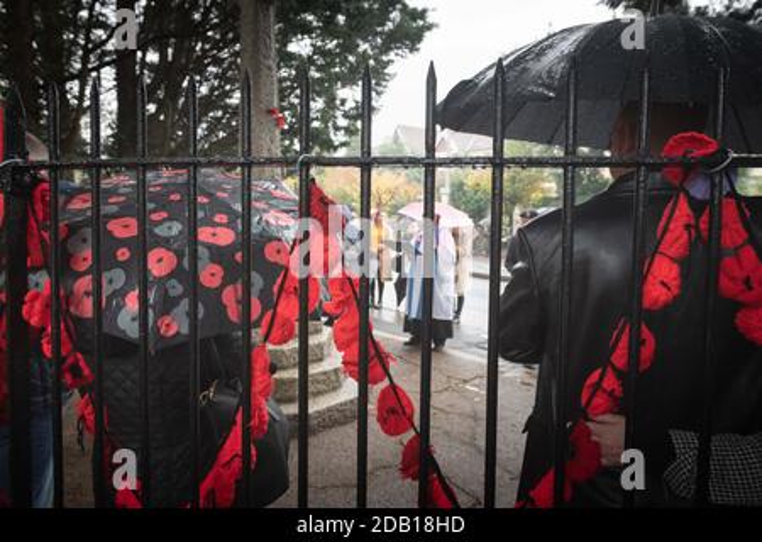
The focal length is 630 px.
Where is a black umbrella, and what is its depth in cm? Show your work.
Pixel: (175, 253)
Endpoints: (63, 275), (293, 232)
Size in the image = √((293 − 63)² + (275 − 232)²) = 234 px
Real size ≈ 82.3 cm
Depth = focal length × real size ÷ size in the image = 630 × 82.3 ÷ 234 = 221.6 cm
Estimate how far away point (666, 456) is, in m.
1.88
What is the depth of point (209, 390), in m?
2.32
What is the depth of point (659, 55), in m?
2.06
